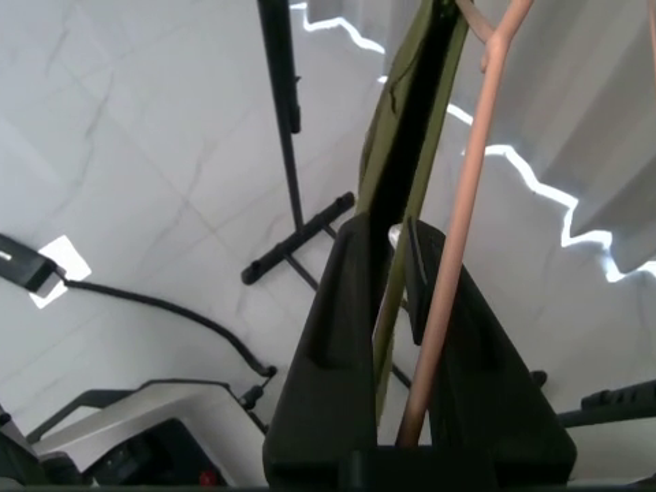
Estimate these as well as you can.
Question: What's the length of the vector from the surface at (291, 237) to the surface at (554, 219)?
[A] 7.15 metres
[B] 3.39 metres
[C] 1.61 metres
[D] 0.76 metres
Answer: [D]

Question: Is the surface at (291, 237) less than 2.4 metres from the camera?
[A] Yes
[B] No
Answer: [A]

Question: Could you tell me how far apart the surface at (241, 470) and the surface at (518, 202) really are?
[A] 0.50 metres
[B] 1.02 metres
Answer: [B]

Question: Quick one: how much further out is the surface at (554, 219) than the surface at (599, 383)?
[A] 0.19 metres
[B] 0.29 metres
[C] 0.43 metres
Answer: [A]

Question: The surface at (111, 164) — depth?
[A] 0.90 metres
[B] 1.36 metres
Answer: [B]

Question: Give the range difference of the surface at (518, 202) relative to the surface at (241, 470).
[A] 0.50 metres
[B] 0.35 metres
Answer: [A]

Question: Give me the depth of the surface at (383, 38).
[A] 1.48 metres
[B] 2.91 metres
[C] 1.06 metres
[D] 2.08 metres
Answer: [A]

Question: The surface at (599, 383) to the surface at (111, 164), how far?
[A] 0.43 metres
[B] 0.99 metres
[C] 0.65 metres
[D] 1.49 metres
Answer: [D]

